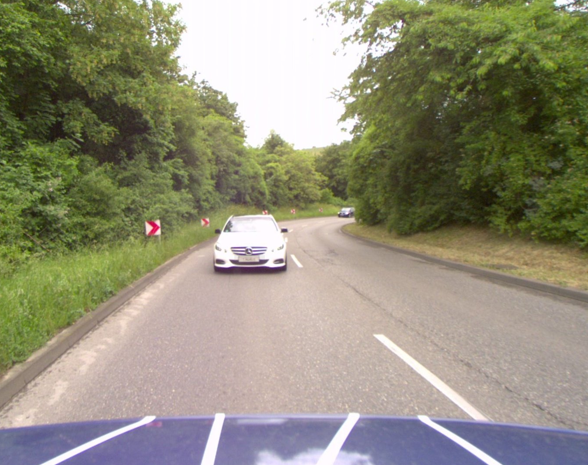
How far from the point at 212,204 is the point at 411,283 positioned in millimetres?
24431

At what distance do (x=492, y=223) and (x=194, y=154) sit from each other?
57.3 feet

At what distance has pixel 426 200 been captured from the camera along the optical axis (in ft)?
58.7

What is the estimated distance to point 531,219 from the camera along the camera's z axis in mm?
11166

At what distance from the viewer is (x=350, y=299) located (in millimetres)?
7686

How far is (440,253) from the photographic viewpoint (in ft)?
44.2

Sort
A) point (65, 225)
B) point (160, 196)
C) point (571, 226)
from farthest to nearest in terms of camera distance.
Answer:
point (160, 196)
point (571, 226)
point (65, 225)

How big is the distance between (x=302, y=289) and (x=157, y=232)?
6499mm

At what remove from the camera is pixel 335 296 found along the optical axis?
7888 mm

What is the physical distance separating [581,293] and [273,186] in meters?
45.8

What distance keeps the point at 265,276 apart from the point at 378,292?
301cm

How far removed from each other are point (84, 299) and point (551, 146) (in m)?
11.3

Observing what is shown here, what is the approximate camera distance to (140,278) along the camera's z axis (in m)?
8.28

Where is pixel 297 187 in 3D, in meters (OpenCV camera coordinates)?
(-0.20, -6.64, 59.25)

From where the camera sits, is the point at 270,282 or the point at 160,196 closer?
the point at 270,282

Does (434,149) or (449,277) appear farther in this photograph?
(434,149)

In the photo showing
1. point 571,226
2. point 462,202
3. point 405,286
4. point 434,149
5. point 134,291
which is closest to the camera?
point 134,291

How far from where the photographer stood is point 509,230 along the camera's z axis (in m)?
12.0

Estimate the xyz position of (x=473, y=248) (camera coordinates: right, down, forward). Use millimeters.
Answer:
(5337, 464, 13638)

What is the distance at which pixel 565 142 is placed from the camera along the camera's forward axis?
35.0 feet

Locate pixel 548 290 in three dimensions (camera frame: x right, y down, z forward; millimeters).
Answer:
(4310, 996, 8004)

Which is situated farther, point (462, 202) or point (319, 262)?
point (462, 202)

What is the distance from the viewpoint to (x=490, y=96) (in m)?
11.3
